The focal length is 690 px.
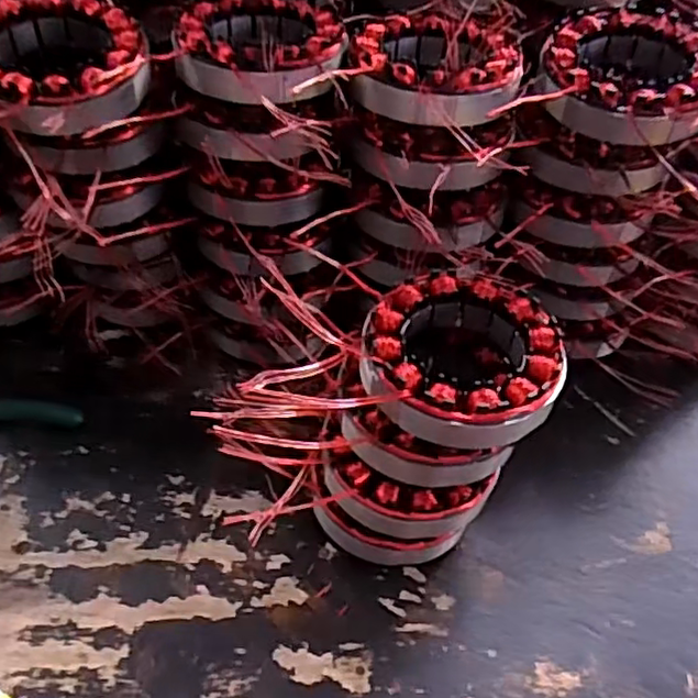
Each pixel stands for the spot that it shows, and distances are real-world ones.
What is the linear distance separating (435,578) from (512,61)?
10.41 inches

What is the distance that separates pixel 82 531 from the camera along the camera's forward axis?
1.178 feet

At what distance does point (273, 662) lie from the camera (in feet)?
1.062

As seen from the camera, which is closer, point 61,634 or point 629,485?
point 61,634

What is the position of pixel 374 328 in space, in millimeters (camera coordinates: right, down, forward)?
(11, -9, 308)

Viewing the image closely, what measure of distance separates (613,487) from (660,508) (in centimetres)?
2.7

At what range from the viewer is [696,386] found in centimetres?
45.2

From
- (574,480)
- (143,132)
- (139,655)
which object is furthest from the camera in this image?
(574,480)

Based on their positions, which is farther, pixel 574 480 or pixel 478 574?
pixel 574 480

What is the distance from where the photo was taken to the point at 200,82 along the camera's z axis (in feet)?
1.108

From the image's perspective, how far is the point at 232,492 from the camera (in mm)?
383

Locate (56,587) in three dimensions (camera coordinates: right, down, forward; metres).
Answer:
(-0.144, 0.118, 0.337)

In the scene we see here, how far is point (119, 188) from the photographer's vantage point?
36.2cm

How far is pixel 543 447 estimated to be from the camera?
41.9 centimetres

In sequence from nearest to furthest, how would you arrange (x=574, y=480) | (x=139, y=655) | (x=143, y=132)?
(x=139, y=655)
(x=143, y=132)
(x=574, y=480)

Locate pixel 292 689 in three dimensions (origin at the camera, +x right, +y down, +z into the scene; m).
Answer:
(-0.026, 0.157, 0.317)

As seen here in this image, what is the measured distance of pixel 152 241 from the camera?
1.280 feet

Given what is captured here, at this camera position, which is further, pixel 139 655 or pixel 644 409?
pixel 644 409

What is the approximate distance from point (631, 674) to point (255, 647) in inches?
7.14

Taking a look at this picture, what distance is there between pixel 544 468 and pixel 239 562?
18.6cm

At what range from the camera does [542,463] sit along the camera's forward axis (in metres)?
0.412

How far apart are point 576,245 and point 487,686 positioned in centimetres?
23.4

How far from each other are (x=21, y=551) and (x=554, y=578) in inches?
10.91
